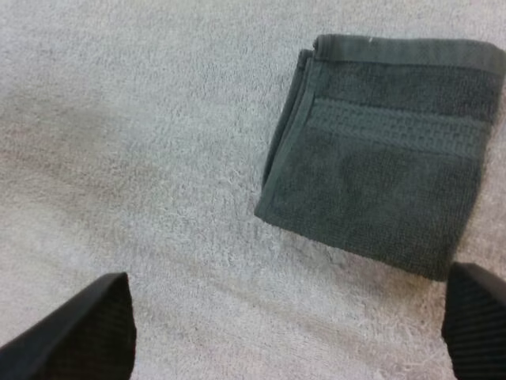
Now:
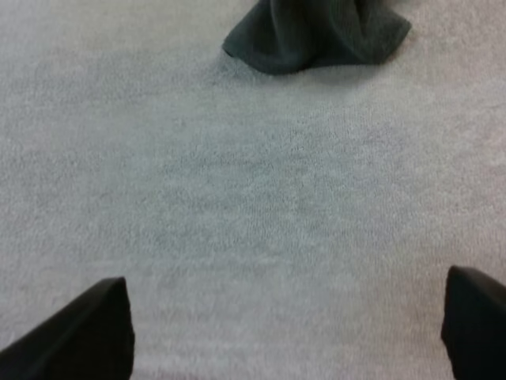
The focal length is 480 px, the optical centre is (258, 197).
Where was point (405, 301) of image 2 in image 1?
out of view
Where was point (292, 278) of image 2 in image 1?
out of view
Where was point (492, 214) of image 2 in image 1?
out of view
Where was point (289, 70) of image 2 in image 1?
out of view
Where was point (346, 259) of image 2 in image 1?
out of view
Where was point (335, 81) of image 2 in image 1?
out of view
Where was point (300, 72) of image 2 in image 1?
out of view
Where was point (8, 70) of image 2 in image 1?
out of view
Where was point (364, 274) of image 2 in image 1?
out of view
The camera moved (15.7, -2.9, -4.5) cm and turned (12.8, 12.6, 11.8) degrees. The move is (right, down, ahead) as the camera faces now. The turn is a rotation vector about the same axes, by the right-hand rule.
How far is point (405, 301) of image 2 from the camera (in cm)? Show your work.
Same point in image 1: out of view, so can't triangulate
Estimated depth ≈ 34.9 cm
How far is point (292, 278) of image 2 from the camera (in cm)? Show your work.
Same point in image 1: out of view, so can't triangulate
Estimated depth ≈ 37.4 cm
